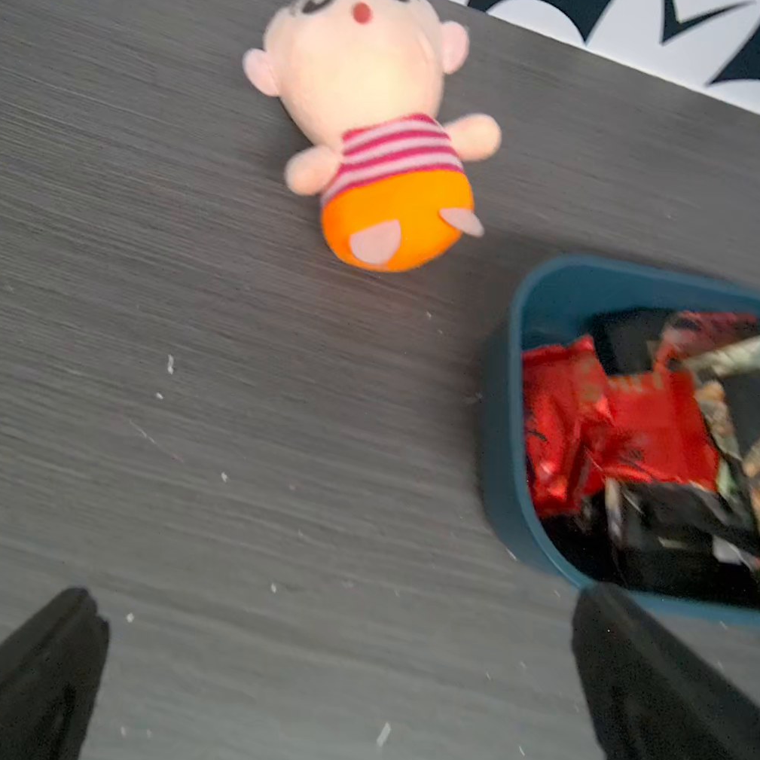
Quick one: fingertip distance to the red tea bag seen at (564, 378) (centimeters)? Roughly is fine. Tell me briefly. Estimated at 22 centimetres.
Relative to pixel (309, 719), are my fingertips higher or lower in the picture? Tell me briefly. The fingertips are higher in the picture.
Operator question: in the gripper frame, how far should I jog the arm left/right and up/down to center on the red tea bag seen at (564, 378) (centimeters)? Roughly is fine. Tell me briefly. Shift 13 centimetres right and 5 centimetres down.
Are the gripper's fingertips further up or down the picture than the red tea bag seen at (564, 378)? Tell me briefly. In the picture, the gripper's fingertips appear further down.
